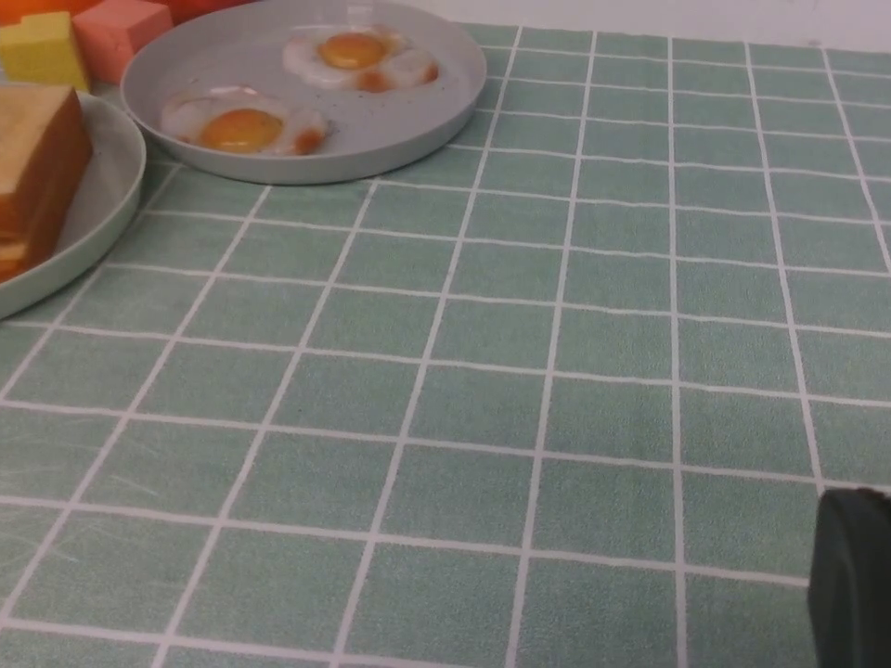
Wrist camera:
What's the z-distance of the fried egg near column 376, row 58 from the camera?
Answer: about 0.483 m
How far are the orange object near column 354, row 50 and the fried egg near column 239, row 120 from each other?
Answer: about 0.094 m
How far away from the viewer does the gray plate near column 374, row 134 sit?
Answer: about 0.434 m
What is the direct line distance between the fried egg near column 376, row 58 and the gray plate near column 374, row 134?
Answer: about 0.075 m
